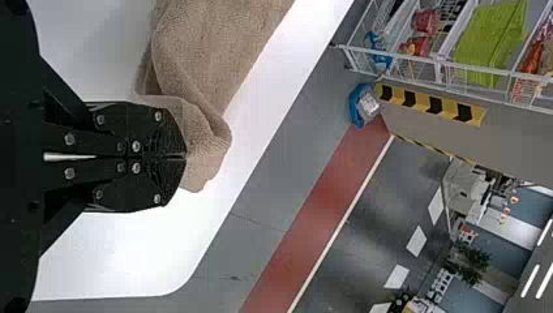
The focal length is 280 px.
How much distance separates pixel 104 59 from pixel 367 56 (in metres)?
1.691

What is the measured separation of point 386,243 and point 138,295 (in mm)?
4755

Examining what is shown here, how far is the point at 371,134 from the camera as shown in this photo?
2621 mm

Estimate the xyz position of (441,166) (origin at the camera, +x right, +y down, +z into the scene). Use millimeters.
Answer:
(3046, 208, 5340)

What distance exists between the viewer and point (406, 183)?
4104 mm

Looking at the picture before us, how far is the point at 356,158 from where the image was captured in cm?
259.6

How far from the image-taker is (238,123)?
15.44 inches

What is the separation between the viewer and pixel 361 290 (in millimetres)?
4569

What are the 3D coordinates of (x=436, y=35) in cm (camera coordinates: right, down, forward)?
(88.5, -68.1, 159.9)

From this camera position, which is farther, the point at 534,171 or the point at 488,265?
the point at 488,265

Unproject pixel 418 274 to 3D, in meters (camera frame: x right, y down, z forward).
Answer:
(4.119, 3.583, 8.442)

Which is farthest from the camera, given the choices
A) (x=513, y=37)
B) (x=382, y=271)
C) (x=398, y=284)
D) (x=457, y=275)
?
(x=457, y=275)

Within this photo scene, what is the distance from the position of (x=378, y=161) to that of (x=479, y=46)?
177.8cm

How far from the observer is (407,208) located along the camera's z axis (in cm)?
469.2

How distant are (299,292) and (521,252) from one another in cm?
1172.5

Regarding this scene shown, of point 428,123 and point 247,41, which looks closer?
point 247,41

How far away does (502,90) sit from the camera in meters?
1.582

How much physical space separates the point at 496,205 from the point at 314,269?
393.04 inches

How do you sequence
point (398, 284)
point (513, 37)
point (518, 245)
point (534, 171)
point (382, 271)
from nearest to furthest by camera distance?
1. point (513, 37)
2. point (534, 171)
3. point (382, 271)
4. point (398, 284)
5. point (518, 245)

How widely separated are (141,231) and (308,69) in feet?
1.094

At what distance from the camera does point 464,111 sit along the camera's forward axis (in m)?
1.868

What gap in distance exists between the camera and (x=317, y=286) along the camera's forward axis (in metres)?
3.095
